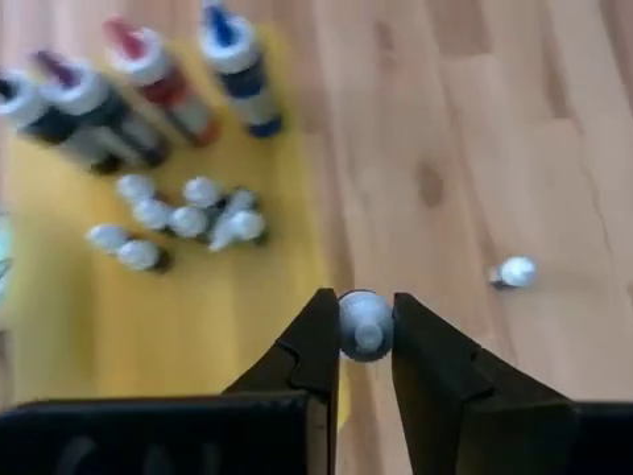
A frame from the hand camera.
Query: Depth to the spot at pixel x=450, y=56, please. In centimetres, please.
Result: Roughly 32.9 centimetres
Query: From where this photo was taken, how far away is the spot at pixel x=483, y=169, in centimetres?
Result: Roughly 30.6 centimetres
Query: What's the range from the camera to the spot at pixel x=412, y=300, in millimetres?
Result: Roughly 100 millimetres
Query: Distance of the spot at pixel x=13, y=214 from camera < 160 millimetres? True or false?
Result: False
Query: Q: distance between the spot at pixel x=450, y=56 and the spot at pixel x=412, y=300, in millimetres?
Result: Roughly 289 millimetres
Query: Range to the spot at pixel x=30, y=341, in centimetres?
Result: Roughly 29.7 centimetres
